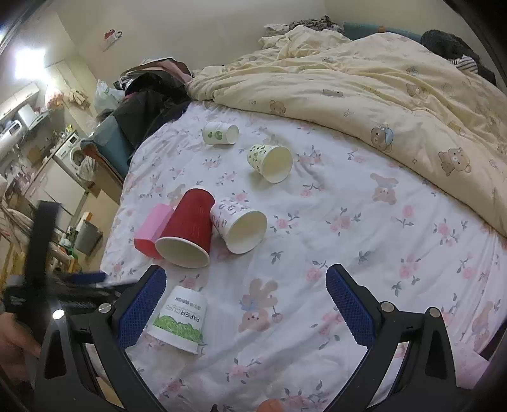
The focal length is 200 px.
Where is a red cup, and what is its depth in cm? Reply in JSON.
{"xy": [183, 243], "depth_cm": 25.8}
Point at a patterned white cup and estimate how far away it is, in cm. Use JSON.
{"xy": [215, 132], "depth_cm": 47.1}
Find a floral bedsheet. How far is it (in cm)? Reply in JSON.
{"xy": [277, 339], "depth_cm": 19.4}
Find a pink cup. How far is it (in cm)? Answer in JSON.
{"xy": [145, 239], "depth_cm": 29.9}
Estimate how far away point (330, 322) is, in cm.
18.5
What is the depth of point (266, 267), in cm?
26.8
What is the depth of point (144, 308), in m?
0.08
